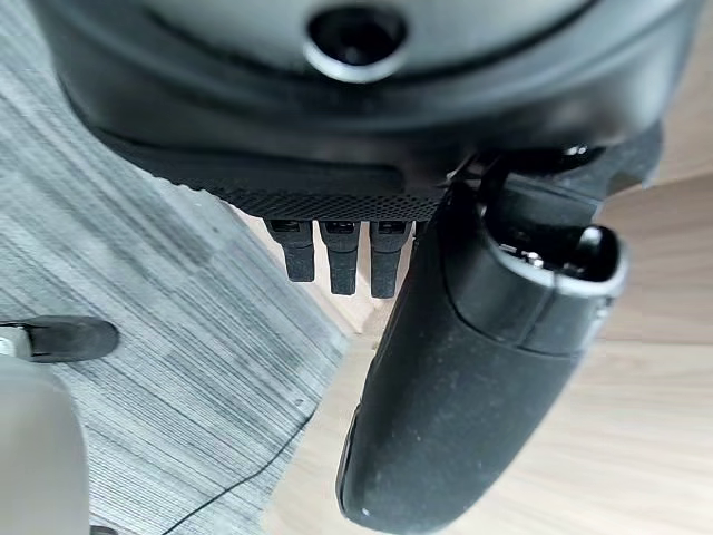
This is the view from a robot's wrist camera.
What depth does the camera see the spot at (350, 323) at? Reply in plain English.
The depth of the spot at (350, 323) is 76.1 centimetres.

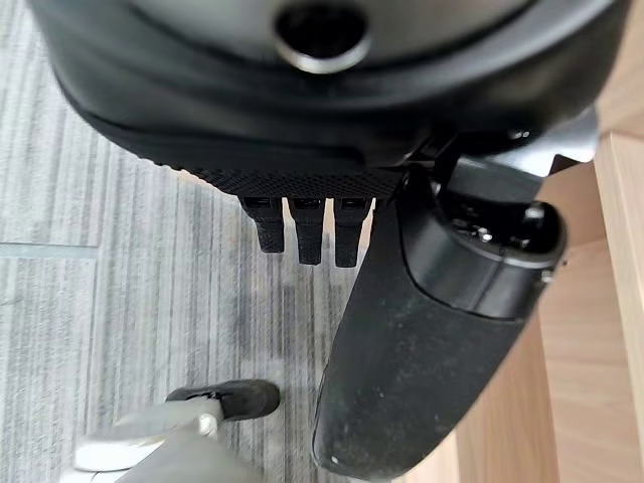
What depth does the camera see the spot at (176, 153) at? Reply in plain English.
The depth of the spot at (176, 153) is 5.7 centimetres.

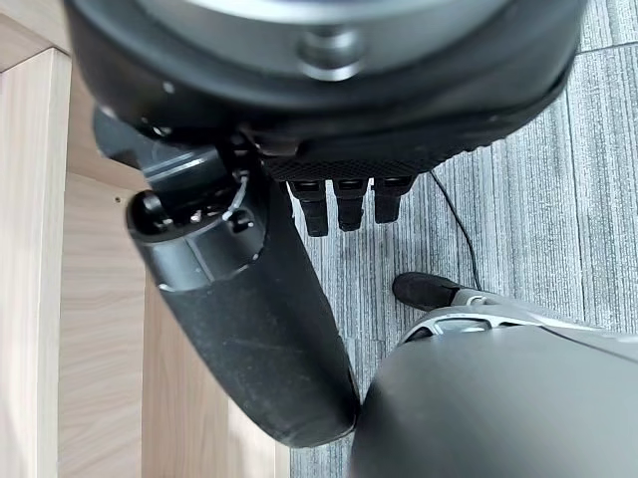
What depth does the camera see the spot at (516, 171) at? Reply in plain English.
The depth of the spot at (516, 171) is 51.9 centimetres.

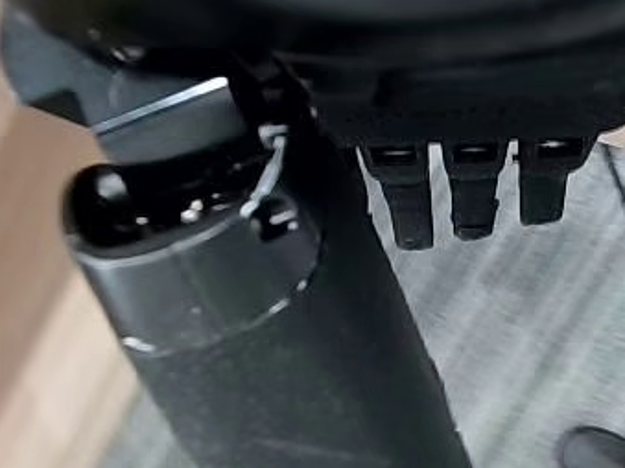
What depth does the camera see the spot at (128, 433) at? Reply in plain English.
The depth of the spot at (128, 433) is 76.2 centimetres.

